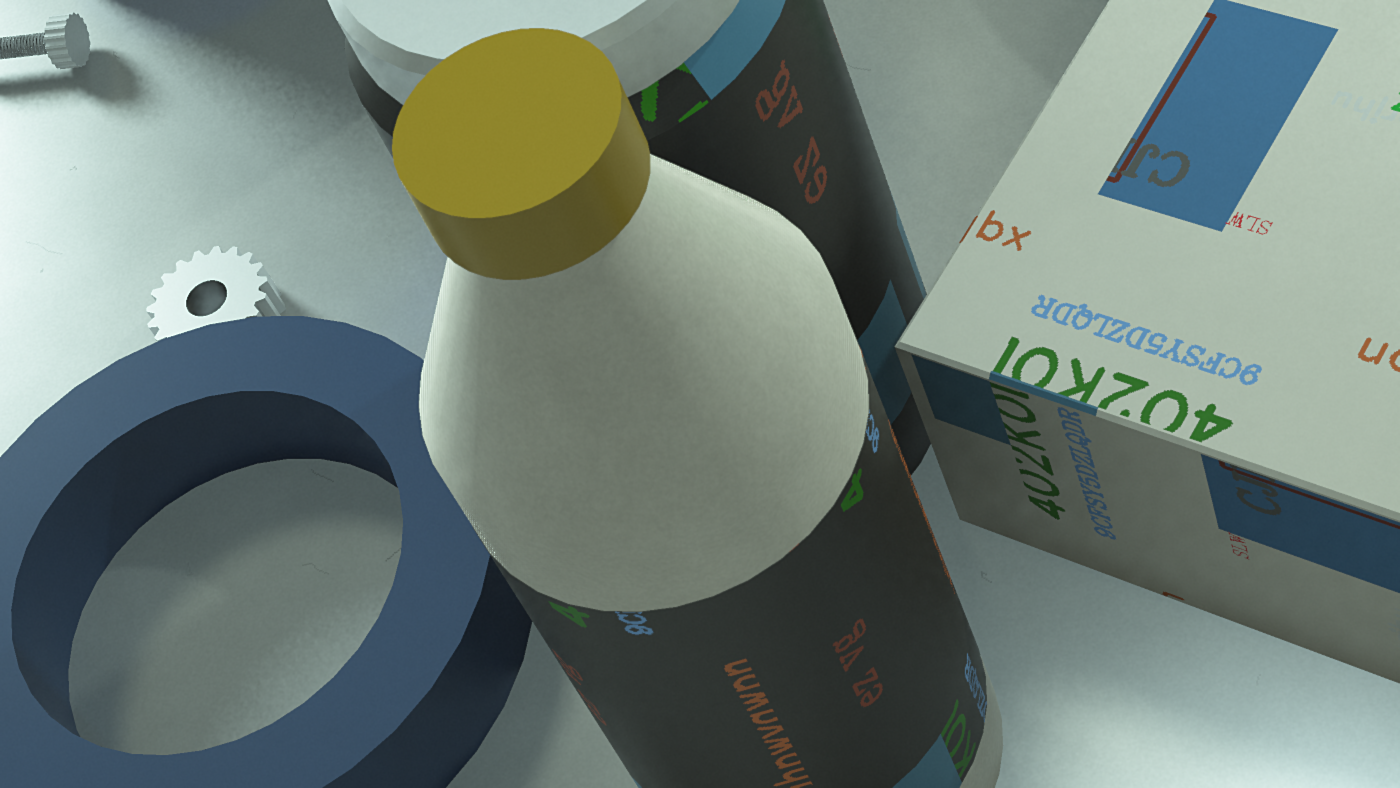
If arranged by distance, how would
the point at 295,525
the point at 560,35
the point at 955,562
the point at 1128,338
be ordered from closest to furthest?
1. the point at 560,35
2. the point at 1128,338
3. the point at 955,562
4. the point at 295,525

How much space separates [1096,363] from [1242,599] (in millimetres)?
52

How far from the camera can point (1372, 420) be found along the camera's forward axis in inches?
17.45

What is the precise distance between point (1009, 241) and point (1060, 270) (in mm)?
11

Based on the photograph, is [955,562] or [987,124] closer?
[955,562]

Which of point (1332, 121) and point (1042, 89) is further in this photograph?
point (1042, 89)

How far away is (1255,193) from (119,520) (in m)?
0.229

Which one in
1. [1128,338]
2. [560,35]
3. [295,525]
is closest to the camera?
[560,35]

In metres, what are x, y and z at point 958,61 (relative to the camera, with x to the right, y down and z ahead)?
(0.051, -0.066, 0.579)

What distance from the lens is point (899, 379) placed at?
50.4 cm

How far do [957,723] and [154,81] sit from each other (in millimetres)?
264

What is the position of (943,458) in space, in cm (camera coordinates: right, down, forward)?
(4.2, 1.1, 50.1)

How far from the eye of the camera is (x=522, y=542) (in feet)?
1.294

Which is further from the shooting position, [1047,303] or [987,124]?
[987,124]

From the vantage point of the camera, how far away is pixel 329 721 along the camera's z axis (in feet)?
1.650

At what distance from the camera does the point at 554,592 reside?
405 mm

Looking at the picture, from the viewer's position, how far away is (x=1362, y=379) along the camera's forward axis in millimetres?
448

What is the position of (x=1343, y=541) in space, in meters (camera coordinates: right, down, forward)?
(0.099, 0.023, 0.448)

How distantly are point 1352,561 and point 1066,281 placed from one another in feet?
0.210

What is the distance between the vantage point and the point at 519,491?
0.389 metres

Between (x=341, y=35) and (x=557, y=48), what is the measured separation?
0.889 feet

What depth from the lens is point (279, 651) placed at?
21.41 inches

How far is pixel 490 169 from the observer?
1.179 feet
